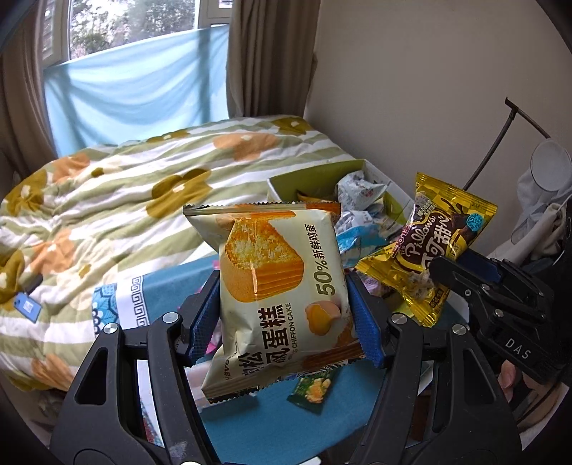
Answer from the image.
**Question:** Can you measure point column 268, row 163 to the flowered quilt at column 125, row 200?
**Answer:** approximately 0.611 metres

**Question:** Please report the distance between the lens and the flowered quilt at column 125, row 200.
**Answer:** approximately 0.676 metres

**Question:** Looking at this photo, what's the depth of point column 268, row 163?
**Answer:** approximately 0.916 metres

